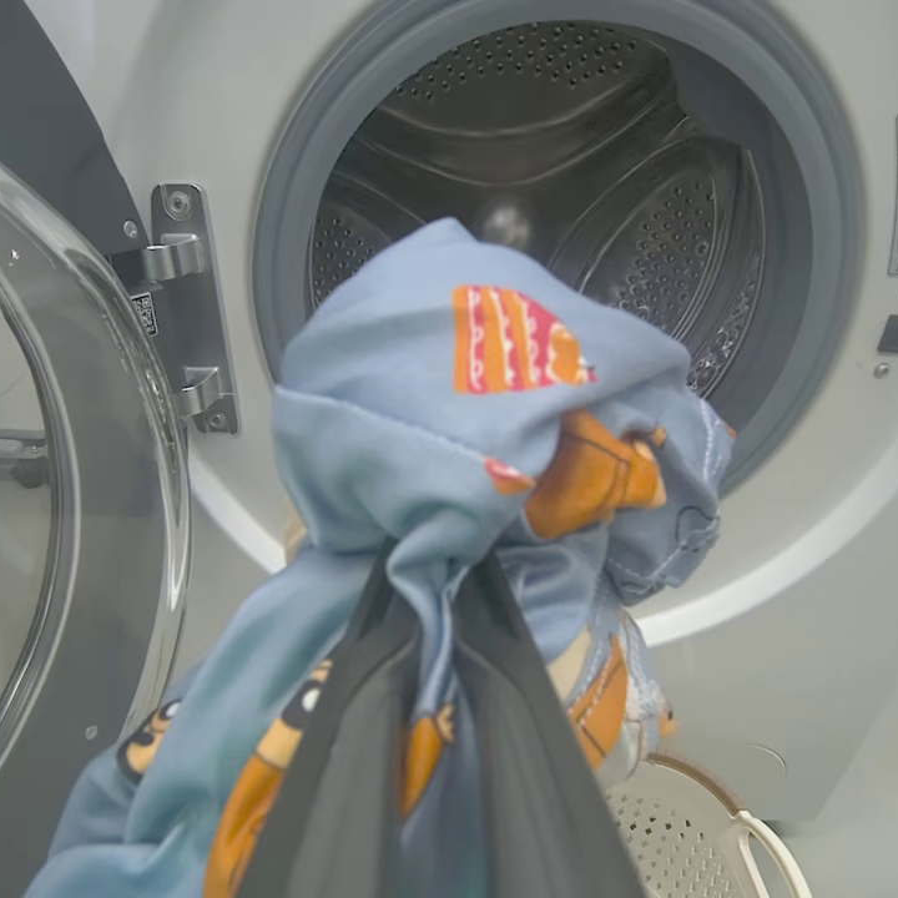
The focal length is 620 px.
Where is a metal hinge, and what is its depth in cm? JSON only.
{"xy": [168, 270], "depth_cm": 27.5}
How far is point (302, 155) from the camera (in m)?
0.274
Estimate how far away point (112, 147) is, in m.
0.267
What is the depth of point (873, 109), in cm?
26.4
